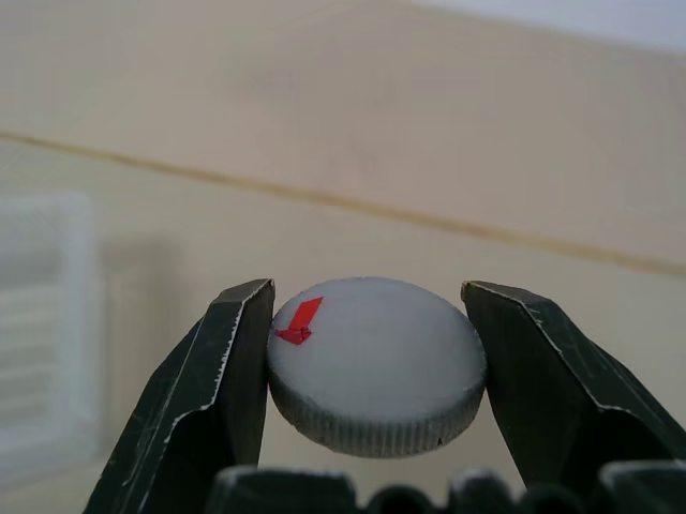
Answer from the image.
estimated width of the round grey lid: 4.3 centimetres
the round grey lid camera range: 8.1 centimetres
